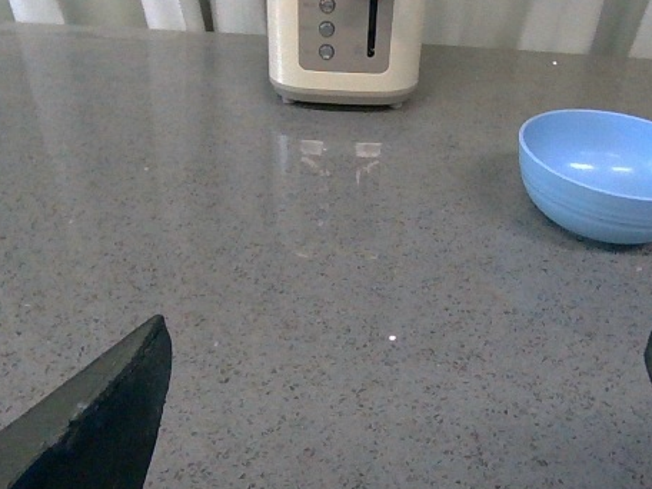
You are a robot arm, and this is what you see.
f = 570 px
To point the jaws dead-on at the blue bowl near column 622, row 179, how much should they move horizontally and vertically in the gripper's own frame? Move 20.6 centimetres right and 12.8 centimetres down.
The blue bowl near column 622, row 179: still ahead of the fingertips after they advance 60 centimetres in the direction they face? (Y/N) N
